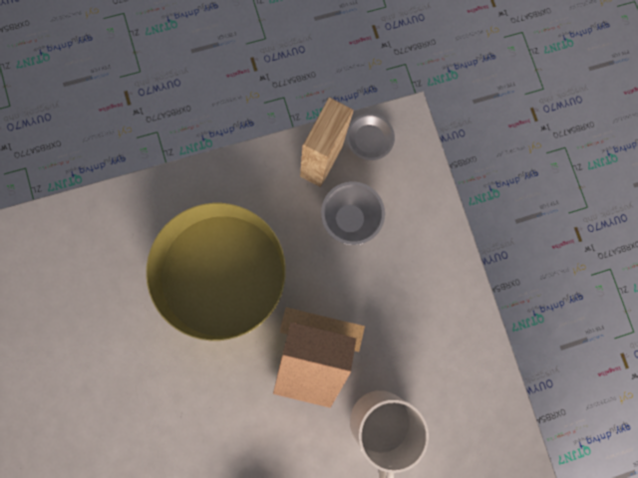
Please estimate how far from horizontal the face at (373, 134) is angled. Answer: 0 deg
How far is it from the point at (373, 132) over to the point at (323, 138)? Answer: 0.193 m
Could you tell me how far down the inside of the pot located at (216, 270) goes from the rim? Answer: 0.076 m
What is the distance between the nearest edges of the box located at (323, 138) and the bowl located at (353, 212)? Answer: 0.020 m
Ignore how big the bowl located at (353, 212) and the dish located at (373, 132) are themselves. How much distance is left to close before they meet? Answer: 0.054 m
